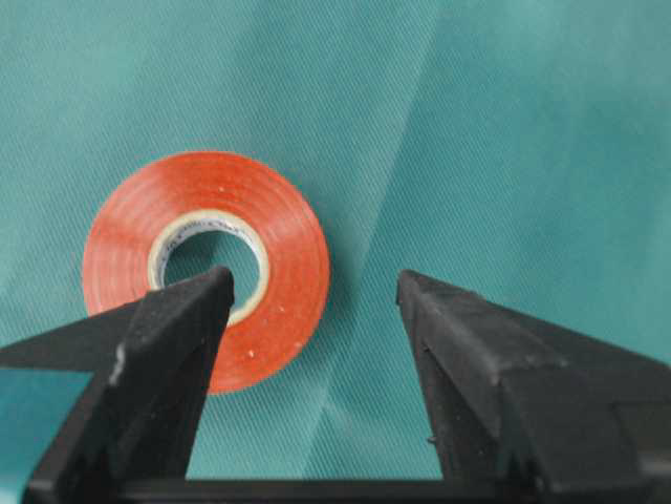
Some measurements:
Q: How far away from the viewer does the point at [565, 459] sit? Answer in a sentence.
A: In this image, the depth of the point at [565, 459] is roughly 0.079 metres.
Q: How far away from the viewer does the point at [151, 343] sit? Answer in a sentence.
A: In this image, the depth of the point at [151, 343] is roughly 0.099 metres.
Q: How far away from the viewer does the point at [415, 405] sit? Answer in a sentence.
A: In this image, the depth of the point at [415, 405] is roughly 0.225 metres.
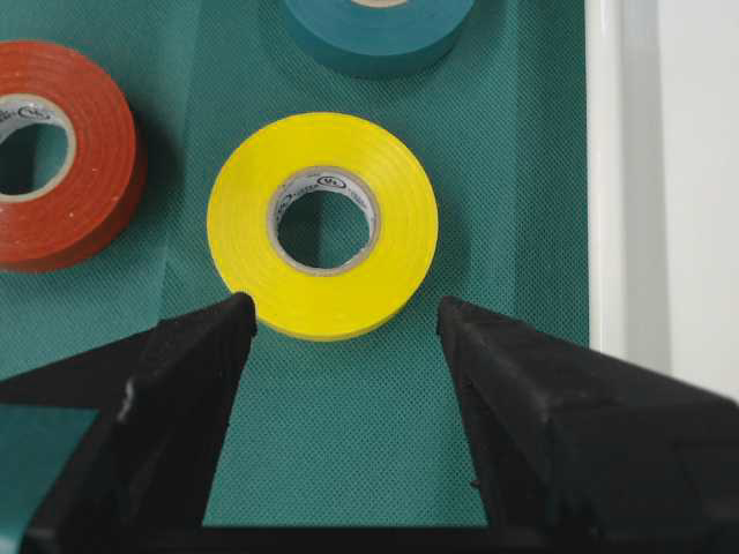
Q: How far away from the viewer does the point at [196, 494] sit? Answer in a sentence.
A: In this image, the depth of the point at [196, 494] is roughly 0.119 metres.
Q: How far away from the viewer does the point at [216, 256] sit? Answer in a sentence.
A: In this image, the depth of the point at [216, 256] is roughly 0.236 metres.
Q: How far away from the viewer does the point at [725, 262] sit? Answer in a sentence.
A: In this image, the depth of the point at [725, 262] is roughly 0.264 metres.
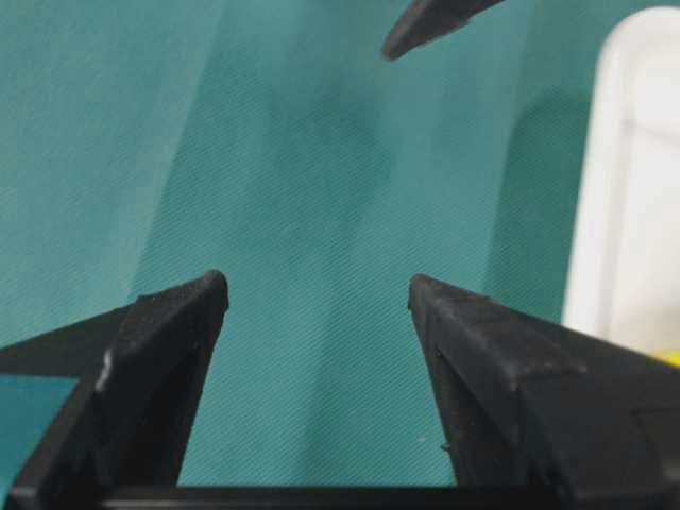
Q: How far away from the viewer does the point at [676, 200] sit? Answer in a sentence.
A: In this image, the depth of the point at [676, 200] is roughly 0.276 metres.
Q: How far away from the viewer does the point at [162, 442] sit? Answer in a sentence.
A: In this image, the depth of the point at [162, 442] is roughly 0.119 metres.
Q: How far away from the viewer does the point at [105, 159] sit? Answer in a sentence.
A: In this image, the depth of the point at [105, 159] is roughly 0.226 metres.
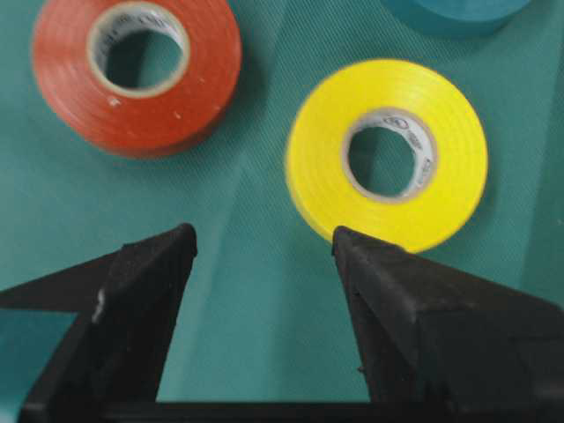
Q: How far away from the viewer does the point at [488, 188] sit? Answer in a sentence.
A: In this image, the depth of the point at [488, 188] is roughly 0.232 metres.
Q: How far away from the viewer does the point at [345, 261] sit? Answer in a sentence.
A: In this image, the depth of the point at [345, 261] is roughly 0.144 metres.
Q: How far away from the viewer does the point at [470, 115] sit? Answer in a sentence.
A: In this image, the depth of the point at [470, 115] is roughly 0.215 metres.
